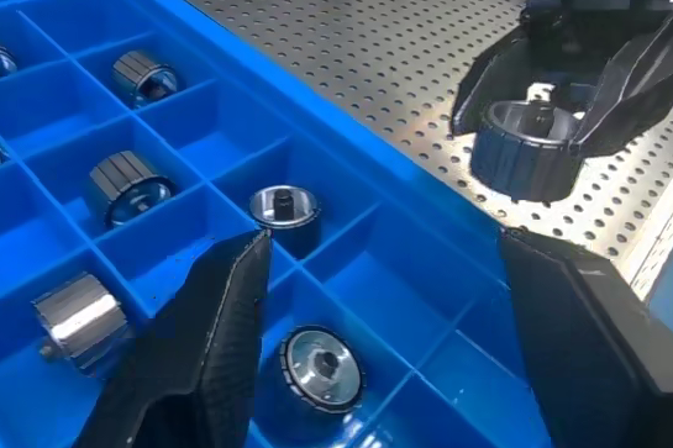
width across the shiny ribbed metal roller at (82, 317) = 1.2 inches
